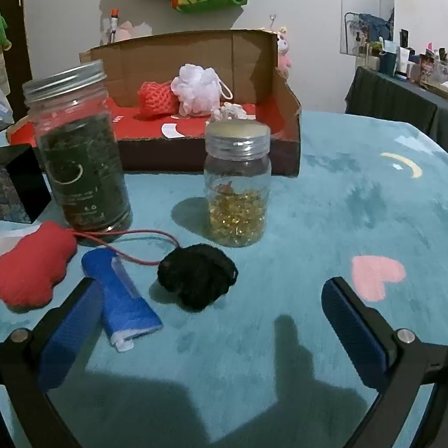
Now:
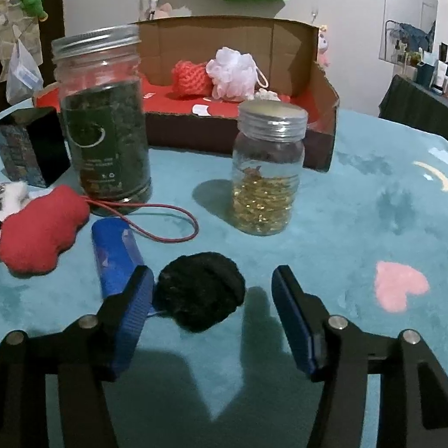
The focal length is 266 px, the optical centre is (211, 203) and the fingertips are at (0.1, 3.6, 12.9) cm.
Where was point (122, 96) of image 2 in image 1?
[94, 131]
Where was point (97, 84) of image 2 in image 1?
[70, 122]
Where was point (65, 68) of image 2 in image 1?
[38, 110]
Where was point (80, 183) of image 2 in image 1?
[64, 216]
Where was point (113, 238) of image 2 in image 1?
[103, 266]
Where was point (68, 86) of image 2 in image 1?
[42, 125]
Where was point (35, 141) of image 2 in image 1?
[15, 178]
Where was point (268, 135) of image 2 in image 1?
[235, 156]
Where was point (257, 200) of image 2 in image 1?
[231, 215]
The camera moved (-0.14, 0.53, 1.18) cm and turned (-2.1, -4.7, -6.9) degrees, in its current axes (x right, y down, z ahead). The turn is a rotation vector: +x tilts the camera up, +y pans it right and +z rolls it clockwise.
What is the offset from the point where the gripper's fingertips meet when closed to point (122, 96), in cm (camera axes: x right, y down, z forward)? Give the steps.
In image 1: (94, 131)
Lens distortion: too large to triangulate
Depth by eye ≈ 14.0 cm
Right of the camera ≈ -5.2 cm
Down from the camera ≈ -6.3 cm
Offset = (right, down, depth) - fingertips = (-5.2, -6.3, 14.0) - (0.1, 3.6, 12.9) = (-5.3, -9.9, 1.1) cm
Between the fingers? no
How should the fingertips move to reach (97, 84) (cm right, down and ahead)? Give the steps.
In image 1: (70, 122)
Lens distortion: too large to triangulate
Depth by eye ≈ 12.8 cm
Right of the camera ≈ -6.4 cm
Down from the camera ≈ -6.7 cm
Offset = (right, down, depth) - fingertips = (-6.4, -6.7, 12.8) - (0.1, 3.6, 12.9) = (-6.5, -10.3, -0.1) cm
Between the fingers? no
